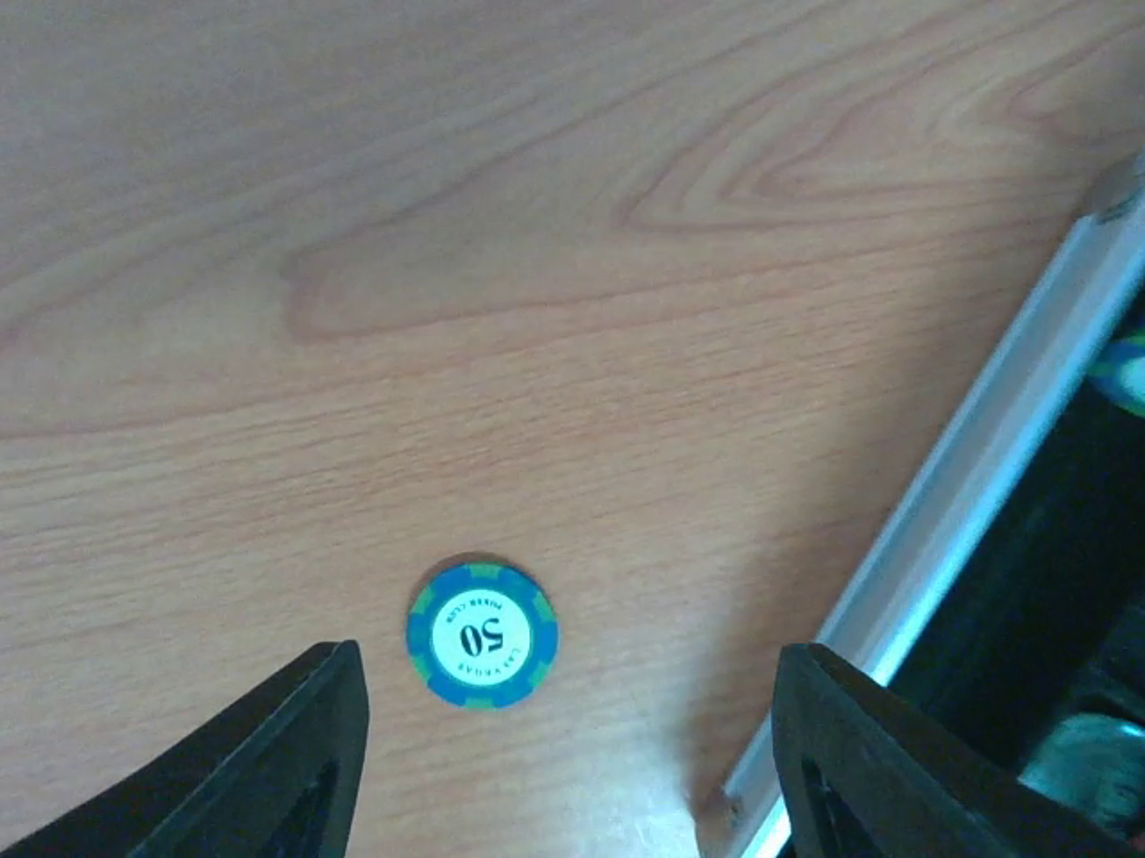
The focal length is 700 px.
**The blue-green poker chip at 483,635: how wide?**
40 millimetres

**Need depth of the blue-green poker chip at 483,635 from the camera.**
184 millimetres

